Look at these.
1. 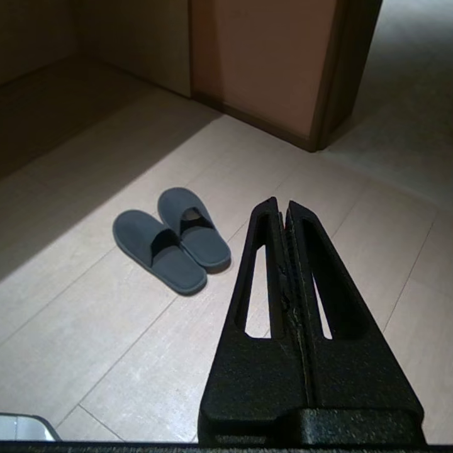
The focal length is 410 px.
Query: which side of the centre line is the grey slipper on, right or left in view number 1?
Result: Left.
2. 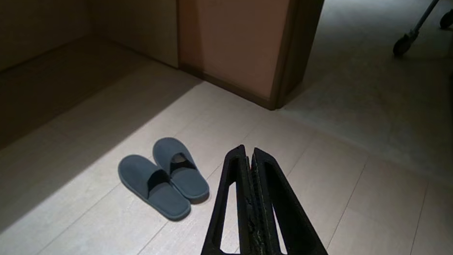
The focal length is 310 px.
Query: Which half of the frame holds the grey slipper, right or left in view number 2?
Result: Left.
